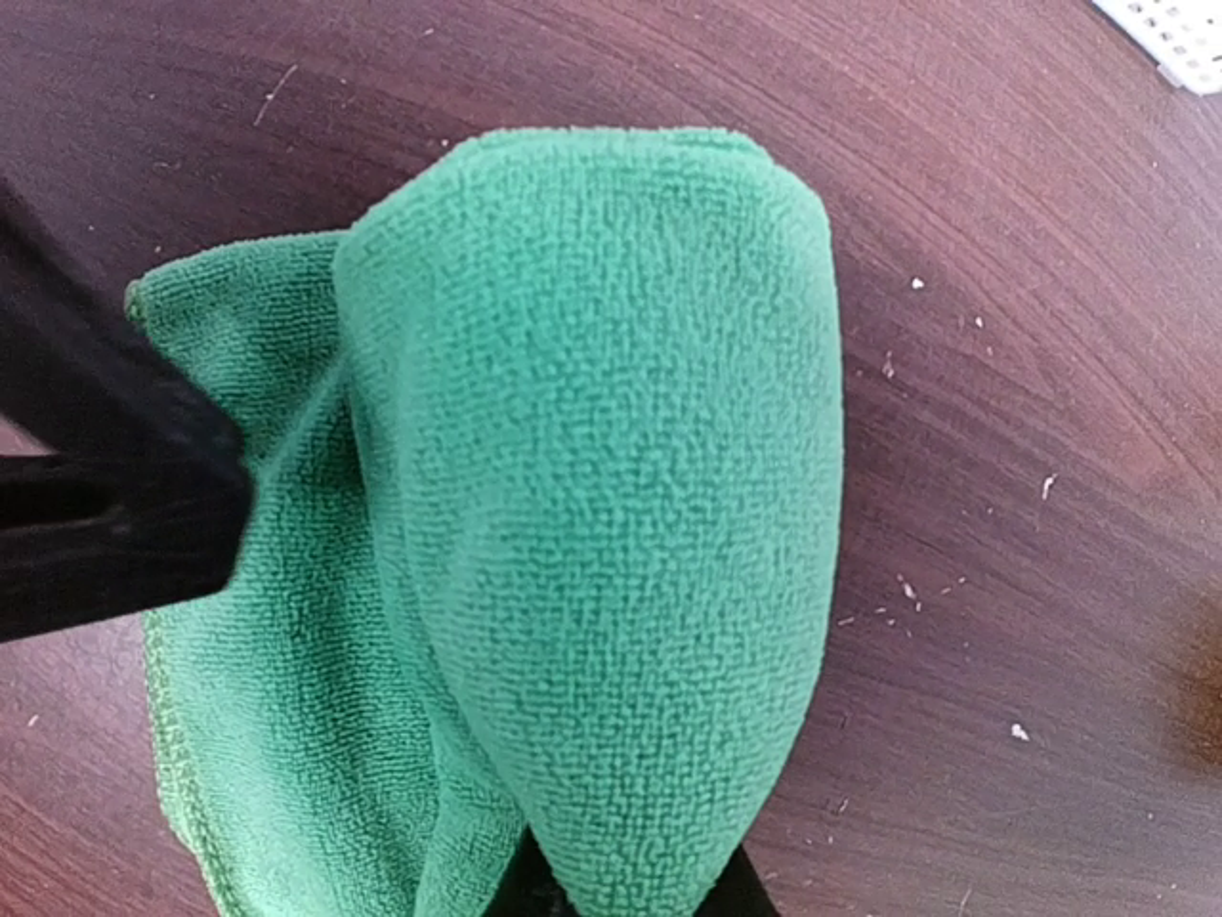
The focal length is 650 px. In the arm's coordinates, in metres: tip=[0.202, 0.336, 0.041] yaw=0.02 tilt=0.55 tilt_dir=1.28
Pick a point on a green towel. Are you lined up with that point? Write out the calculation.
Green towel: pixel (531, 400)
Going straight down, the gripper lands at: (631, 801)
Error right in the picture ≈ -0.016 m
Error up in the picture ≈ 0.057 m
Picture right, in the arm's axes = (cos(yaw), sin(yaw)) = (cos(0.02), sin(0.02)) = (1.000, 0.020)
Picture up, in the arm's axes = (-sin(yaw), cos(yaw)) = (-0.020, 1.000)
Move = error right × picture right + error up × picture up = -0.016 × (1.000, 0.020) + 0.057 × (-0.020, 1.000) = (-0.017, 0.057) m
Target = tip + move = (0.202, 0.336) + (-0.017, 0.057) = (0.185, 0.393) m
Length of the move = √((-0.017)² + 0.057²) = 0.059 m
Lined up (within 0.02 m)? 0.059 ≥ 0.02, so no
